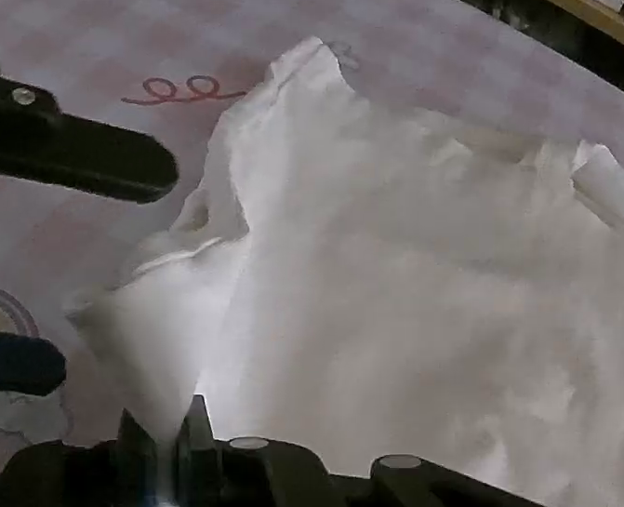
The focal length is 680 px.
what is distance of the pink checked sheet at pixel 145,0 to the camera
41.7 cm.
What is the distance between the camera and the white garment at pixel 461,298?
31.3 cm.
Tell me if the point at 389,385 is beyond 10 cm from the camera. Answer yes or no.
Yes.
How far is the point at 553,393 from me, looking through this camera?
29.0 cm.
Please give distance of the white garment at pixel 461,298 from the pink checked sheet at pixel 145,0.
27.1 cm.
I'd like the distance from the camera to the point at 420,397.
27.3 cm.
